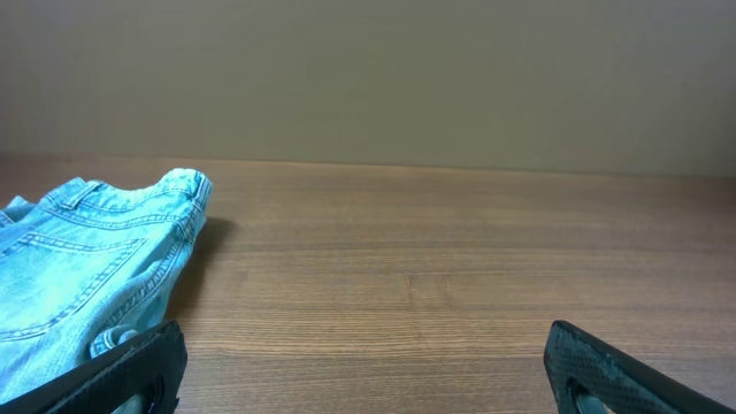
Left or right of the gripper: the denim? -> The lateral correction needed for the denim is to the left.
